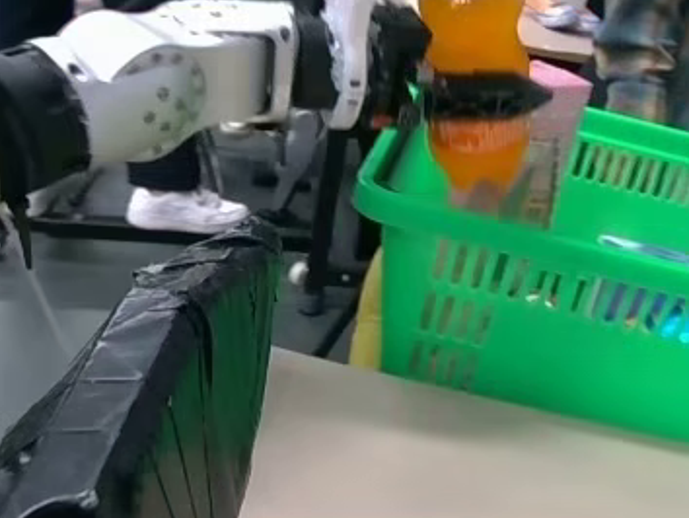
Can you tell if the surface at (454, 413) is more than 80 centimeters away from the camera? no
